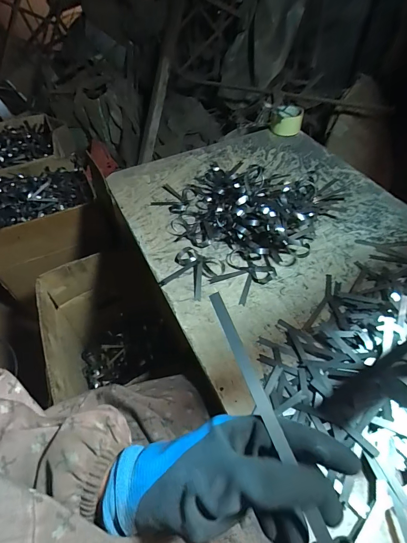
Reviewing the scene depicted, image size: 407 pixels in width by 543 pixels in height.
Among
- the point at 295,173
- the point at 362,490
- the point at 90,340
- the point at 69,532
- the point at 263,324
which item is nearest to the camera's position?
the point at 69,532

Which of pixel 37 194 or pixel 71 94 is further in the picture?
pixel 71 94

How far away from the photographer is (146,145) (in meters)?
1.653

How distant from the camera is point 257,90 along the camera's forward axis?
163.1cm

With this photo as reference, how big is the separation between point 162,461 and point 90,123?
1745 mm

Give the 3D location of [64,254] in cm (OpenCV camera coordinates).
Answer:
(-43.0, -5.3, 98.1)

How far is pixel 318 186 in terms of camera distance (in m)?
0.697

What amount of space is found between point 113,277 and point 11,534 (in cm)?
83.1

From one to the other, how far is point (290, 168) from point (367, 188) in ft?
0.581

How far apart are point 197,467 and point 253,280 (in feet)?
1.200

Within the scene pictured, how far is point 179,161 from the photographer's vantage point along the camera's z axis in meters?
0.762

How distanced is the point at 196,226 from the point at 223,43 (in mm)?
1503

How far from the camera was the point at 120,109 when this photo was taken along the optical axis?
1.651m

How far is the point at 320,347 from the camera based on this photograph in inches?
18.21

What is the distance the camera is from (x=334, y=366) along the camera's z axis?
1.425 feet

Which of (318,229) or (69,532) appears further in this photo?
(318,229)

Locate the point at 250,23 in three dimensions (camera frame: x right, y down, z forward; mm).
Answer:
(217, -1145, 1461)

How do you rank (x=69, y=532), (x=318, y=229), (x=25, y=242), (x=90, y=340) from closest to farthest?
1. (x=69, y=532)
2. (x=318, y=229)
3. (x=25, y=242)
4. (x=90, y=340)

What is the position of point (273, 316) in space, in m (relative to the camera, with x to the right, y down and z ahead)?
(0.111, 0.072, 0.505)

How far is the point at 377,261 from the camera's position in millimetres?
574

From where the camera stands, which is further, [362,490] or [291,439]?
[362,490]

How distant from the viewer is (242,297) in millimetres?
525

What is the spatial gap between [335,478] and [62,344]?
754mm
